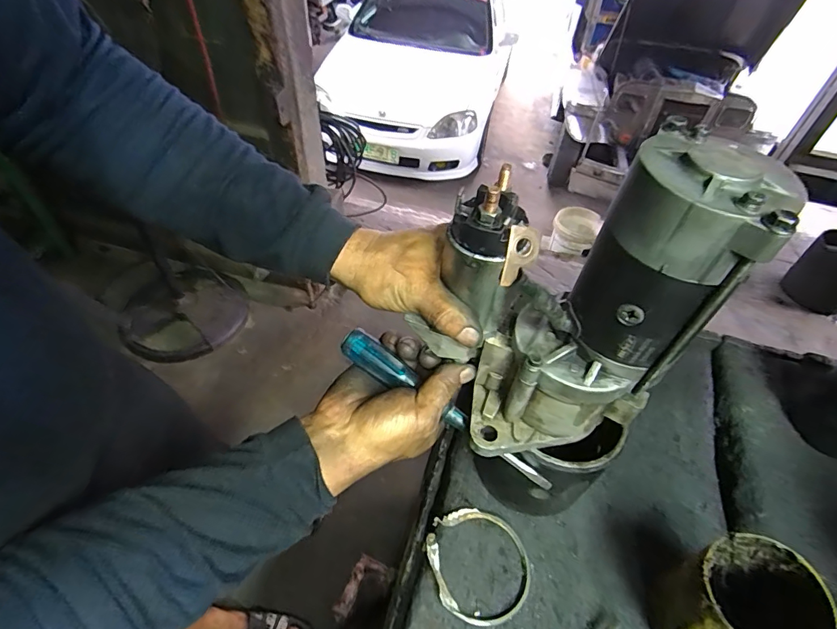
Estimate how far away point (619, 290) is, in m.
0.240
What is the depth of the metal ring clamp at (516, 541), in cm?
39.0
